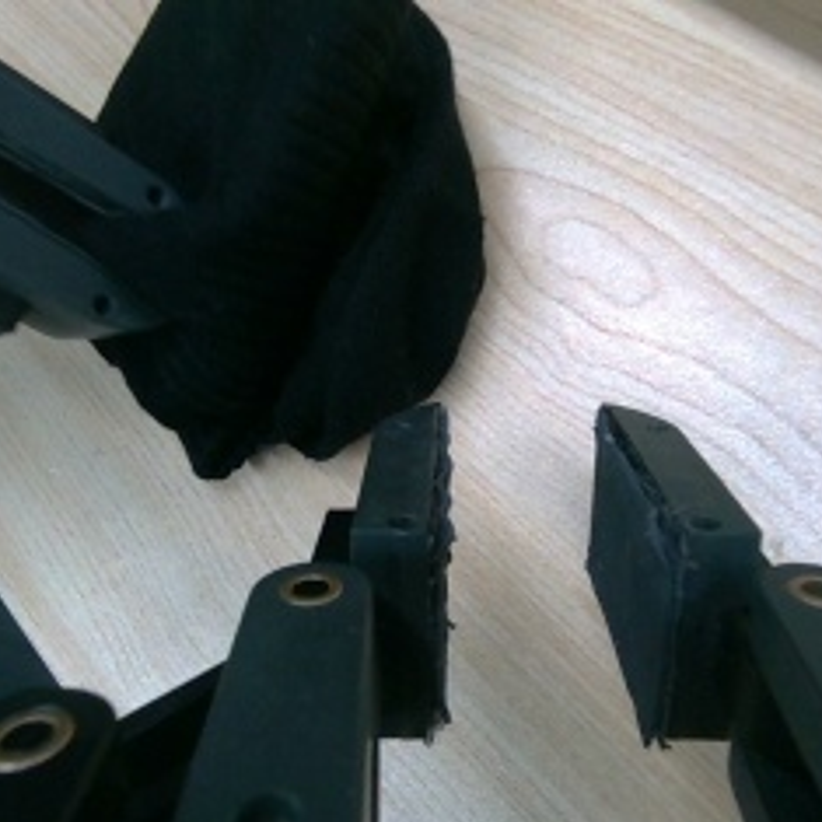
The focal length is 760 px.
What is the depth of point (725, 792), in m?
0.114
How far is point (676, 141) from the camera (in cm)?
14.2
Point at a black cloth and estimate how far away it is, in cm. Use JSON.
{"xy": [309, 271], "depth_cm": 12.3}
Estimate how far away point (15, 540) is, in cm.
16.2
